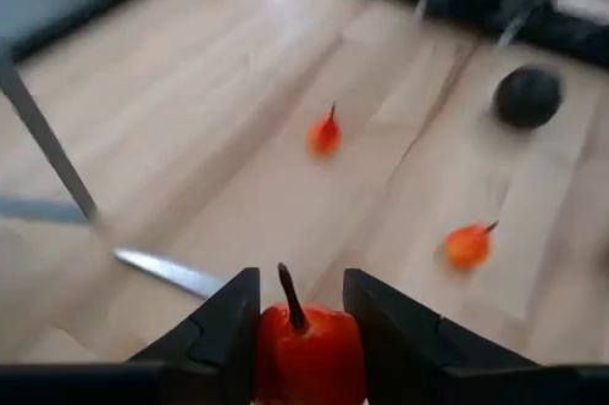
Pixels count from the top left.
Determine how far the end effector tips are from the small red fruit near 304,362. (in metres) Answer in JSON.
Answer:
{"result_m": 0.026}
